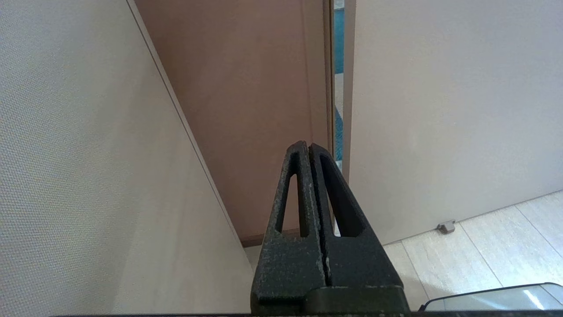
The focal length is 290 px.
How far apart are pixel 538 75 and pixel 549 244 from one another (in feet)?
1.775

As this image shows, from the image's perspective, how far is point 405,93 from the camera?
0.517 meters

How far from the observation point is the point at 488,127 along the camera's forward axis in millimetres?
621

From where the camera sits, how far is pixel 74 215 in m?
0.211

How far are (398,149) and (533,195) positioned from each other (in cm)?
61.6

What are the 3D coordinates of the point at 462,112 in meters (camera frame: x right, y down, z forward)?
(0.368, -0.097, 0.577)

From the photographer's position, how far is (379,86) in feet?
1.634

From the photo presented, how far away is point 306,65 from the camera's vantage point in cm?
57.8

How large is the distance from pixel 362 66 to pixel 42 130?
1.385 ft

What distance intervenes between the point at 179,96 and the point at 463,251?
86.6 centimetres

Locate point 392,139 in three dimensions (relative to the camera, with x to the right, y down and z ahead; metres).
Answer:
(0.228, -0.044, 0.588)

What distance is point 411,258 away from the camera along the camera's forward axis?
0.832 metres

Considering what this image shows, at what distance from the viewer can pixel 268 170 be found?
761 millimetres

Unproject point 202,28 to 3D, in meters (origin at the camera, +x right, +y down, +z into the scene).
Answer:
(-0.136, -0.231, 0.501)

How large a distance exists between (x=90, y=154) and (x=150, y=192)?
100 millimetres

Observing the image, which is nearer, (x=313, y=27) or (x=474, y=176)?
(x=313, y=27)

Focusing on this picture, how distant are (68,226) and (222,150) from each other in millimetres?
491

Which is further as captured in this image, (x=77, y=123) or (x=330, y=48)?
(x=330, y=48)

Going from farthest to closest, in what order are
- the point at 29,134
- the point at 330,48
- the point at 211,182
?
the point at 211,182 > the point at 330,48 > the point at 29,134

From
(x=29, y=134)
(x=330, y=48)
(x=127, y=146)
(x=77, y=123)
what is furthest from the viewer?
(x=330, y=48)

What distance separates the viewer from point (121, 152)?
0.288 m

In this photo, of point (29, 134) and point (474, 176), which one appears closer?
point (29, 134)

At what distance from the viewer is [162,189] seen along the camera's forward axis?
0.364 m
